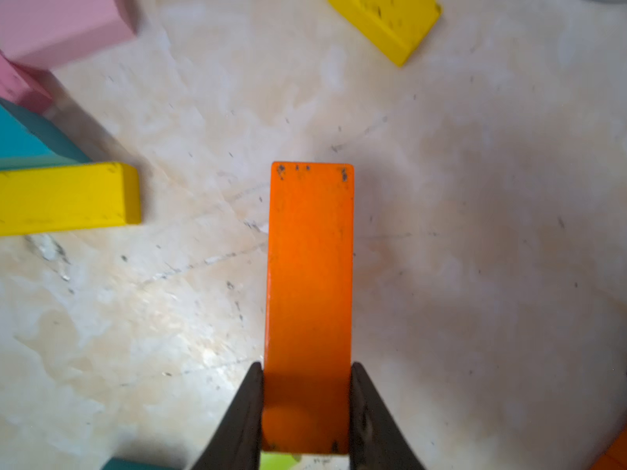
From the lens, the orange bar @ [308, 284] is about 9 centimeters away.
The distance from the orange bar @ [308, 284] to the marbled beige tabletop @ [488, 264] is 13 centimeters.
Seen from the camera, point [264, 418] lies at a depth of 8 centimeters.
